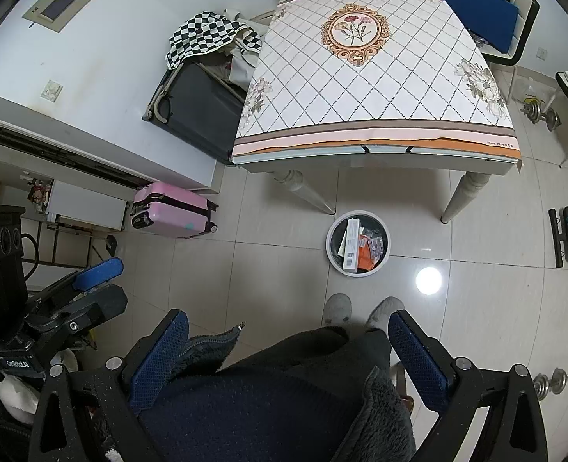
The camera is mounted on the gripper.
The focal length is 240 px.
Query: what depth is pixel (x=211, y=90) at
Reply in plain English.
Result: Pixel (x=211, y=90) sits about 1.13 m away.
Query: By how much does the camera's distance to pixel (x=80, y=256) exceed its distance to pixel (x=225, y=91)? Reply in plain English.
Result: Pixel (x=80, y=256) is 1.20 m farther back.
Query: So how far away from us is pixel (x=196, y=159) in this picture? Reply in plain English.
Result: It's about 1.33 m away.
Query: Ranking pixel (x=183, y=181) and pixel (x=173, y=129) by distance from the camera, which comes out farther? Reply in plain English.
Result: The farther one is pixel (x=183, y=181).
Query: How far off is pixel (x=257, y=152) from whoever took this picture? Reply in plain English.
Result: Around 0.54 m.
